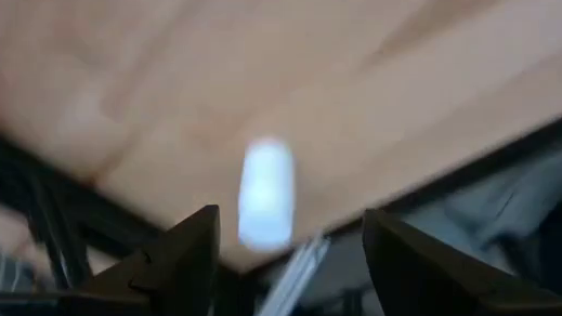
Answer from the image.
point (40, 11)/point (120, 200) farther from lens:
point (120, 200)
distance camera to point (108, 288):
59 millimetres
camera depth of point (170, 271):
66 millimetres
